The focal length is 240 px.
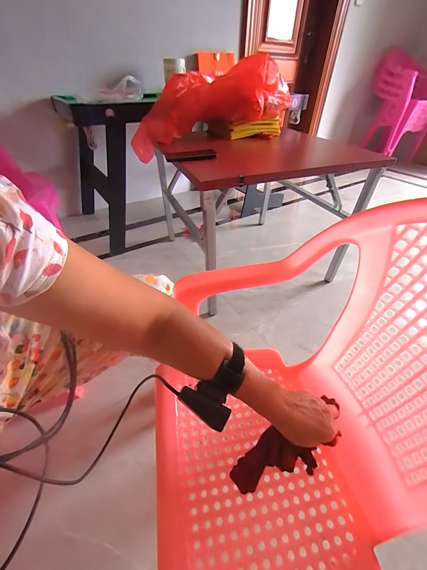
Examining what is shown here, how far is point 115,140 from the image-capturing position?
3.354ft

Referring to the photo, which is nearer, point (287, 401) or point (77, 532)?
point (287, 401)

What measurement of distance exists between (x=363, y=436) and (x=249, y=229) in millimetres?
1297

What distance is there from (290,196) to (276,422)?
71.61 inches

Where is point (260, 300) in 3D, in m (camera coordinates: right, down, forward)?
(0.201, 0.067, 1.034)

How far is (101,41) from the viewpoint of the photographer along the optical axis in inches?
41.15

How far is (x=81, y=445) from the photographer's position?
2.070 feet

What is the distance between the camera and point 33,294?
187mm

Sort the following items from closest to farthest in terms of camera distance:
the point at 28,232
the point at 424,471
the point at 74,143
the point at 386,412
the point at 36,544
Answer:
the point at 28,232 < the point at 424,471 < the point at 386,412 < the point at 36,544 < the point at 74,143

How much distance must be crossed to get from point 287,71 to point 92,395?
2686mm

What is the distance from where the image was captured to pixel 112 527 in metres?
0.522

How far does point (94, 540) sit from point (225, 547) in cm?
39.6

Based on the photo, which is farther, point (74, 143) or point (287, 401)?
point (74, 143)

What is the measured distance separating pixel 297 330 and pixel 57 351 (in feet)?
2.575

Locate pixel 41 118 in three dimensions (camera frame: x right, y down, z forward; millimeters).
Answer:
(-1009, -977, 1404)

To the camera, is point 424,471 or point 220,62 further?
point 220,62

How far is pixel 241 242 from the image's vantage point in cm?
147.0

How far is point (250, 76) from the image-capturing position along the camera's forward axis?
83.0 cm

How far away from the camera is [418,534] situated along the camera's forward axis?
1.677ft

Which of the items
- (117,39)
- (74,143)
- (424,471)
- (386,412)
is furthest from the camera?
(74,143)

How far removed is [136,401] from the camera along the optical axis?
714 mm

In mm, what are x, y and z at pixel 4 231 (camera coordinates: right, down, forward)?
(-138, -35, 158)

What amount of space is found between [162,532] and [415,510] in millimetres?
311
